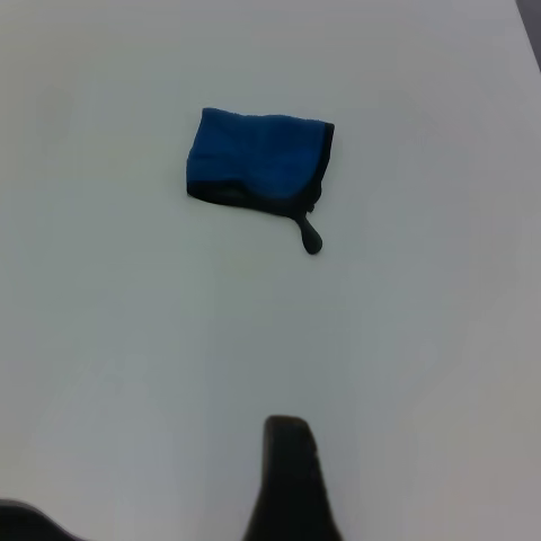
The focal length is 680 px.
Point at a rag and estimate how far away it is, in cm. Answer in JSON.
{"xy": [259, 161], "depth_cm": 59.7}
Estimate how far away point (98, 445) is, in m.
0.480
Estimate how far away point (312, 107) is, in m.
0.653
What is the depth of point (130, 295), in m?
0.543
